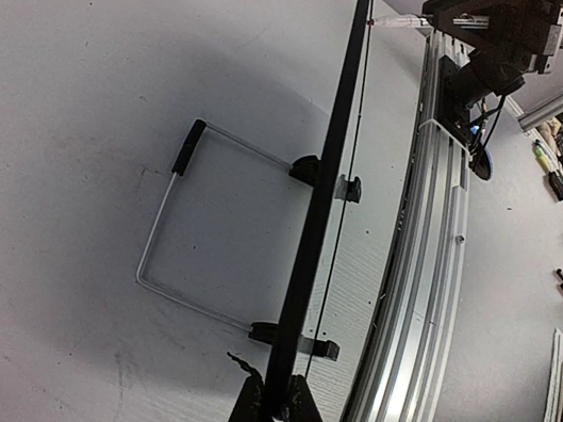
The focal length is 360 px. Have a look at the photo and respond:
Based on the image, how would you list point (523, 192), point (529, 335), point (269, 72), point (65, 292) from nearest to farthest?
1. point (65, 292)
2. point (269, 72)
3. point (529, 335)
4. point (523, 192)

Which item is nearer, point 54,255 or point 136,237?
point 54,255

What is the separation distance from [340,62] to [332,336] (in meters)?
0.34

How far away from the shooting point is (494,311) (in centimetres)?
43.3

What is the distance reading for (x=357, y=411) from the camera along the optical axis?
292mm

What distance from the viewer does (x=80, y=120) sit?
26.5 centimetres

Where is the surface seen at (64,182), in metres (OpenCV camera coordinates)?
(-0.167, -0.021, 0.244)

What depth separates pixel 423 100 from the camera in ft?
1.72

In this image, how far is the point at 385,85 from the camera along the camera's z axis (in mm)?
485

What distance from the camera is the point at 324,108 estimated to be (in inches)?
15.89

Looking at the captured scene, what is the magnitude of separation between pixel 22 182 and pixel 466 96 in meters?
0.60

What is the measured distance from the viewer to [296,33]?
0.43 meters

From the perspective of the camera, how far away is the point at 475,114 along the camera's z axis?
1.844ft

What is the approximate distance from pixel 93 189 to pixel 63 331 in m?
0.11

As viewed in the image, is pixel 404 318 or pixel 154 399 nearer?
pixel 154 399

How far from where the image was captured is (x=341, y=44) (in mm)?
471

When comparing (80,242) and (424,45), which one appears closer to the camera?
(80,242)

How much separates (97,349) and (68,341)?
21mm

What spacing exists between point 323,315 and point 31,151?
11.14 inches

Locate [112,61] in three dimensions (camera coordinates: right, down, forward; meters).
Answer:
(-0.159, -0.140, 0.296)

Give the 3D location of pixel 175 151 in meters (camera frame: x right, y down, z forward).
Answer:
(-0.091, -0.050, 0.298)

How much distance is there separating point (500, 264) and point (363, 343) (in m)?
0.30

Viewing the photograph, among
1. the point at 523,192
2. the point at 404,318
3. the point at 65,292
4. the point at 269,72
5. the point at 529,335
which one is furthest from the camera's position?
the point at 523,192
